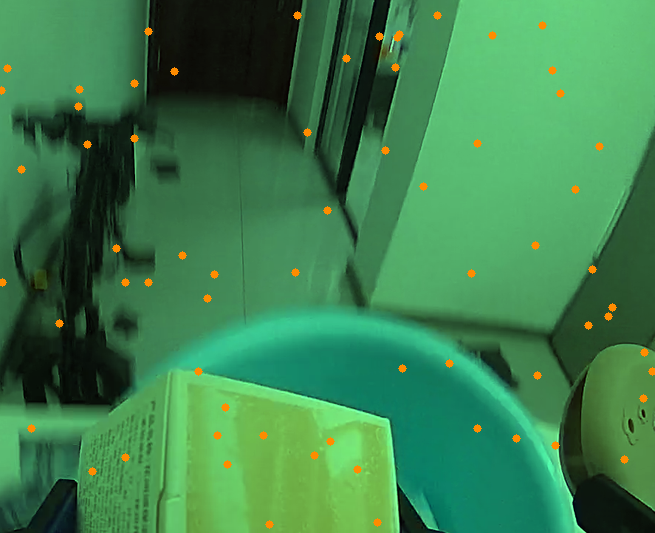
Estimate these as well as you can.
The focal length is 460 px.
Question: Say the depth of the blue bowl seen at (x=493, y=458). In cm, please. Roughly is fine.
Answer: Around 27 centimeters

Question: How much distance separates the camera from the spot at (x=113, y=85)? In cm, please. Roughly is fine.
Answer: Around 240 centimeters

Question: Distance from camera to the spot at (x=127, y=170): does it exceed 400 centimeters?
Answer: No

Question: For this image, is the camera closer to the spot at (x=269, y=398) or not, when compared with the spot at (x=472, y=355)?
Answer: Yes

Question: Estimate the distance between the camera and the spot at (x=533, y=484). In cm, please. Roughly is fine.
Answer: Around 25 centimeters

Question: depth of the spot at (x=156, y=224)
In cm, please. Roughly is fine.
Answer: Around 199 centimeters

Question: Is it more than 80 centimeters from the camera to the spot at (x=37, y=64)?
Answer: Yes

